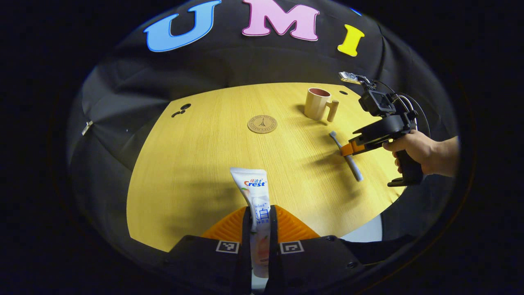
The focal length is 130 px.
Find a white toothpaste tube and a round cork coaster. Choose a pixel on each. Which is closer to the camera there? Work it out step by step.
White toothpaste tube: at (254, 190), depth ≈ 12.9 cm
Round cork coaster: at (262, 123), depth ≈ 38.1 cm
Comparison: 12.9 < 38.1
Closer: white toothpaste tube
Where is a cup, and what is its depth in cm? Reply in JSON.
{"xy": [317, 103], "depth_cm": 34.1}
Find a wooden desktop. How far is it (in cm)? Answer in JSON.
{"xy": [196, 155], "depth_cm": 30.3}
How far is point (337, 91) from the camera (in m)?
0.568
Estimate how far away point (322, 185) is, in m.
0.247
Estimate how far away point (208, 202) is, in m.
0.224
